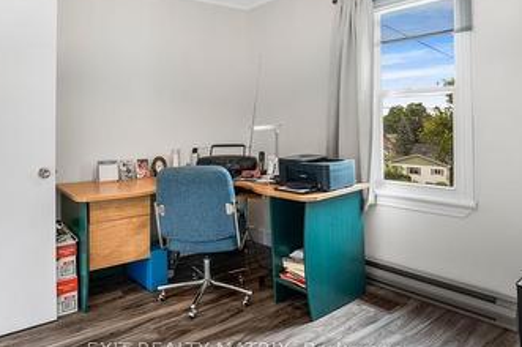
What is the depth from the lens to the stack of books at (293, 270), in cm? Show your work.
Edges: (298, 249), (300, 286)
Actual size across the view ≈ 24.8 cm
Size in pixels = √((300 − 298)² + (286 − 249)²) = 37 px
Focal length ≈ 390 px
Depth = focal length × actual size ÷ size in pixels = 390 × 24.8 ÷ 37 = 261.4 cm
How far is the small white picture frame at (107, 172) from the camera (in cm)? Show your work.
Edges: (96, 170), (119, 170)
Actual size across the view ≈ 18.6 cm
Size in pixels = 119 − 96 = 23 px
Depth = focal length × actual size ÷ size in pixels = 390 × 18.6 ÷ 23 = 315.4 cm
